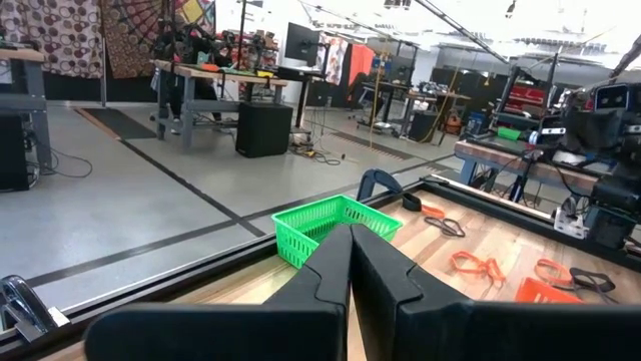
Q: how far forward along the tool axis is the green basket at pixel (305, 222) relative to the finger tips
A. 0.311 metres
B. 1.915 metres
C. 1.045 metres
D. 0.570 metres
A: A
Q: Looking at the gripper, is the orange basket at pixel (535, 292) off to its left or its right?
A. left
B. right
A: B
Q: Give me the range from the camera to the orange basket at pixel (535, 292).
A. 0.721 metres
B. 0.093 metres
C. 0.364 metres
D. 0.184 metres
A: C
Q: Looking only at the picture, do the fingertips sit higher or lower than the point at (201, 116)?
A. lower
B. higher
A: A
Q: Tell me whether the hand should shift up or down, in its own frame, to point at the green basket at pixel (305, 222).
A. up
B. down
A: B
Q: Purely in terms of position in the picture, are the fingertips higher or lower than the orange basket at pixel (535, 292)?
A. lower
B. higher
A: B
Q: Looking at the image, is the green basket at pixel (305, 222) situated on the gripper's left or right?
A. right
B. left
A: B
